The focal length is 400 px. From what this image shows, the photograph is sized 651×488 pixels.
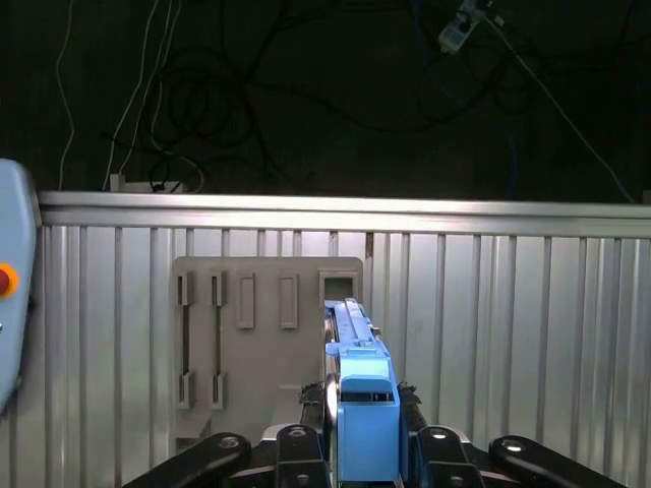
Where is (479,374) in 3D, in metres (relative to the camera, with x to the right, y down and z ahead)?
(0.173, 0.141, 0.448)

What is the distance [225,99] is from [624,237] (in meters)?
1.13

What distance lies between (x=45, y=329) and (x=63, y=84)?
3.788 feet

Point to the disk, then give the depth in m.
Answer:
[362, 407], 0.132 m

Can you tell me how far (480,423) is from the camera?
450mm

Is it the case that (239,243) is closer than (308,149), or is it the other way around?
(239,243)

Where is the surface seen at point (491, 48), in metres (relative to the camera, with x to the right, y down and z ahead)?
(0.520, -0.627, 1.243)

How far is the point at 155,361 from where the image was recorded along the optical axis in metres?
0.45

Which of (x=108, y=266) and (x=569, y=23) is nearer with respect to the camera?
(x=108, y=266)

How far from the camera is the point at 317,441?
0.10m

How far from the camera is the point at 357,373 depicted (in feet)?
0.46

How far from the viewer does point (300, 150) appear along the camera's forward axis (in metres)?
1.26

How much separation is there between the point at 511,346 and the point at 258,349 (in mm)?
280

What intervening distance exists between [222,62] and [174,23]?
19.6 cm

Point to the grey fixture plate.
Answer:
(254, 346)

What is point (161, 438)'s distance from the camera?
0.45 meters

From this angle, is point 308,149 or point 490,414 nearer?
point 490,414

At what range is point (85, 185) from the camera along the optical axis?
127.3 centimetres

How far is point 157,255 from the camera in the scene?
0.44 m
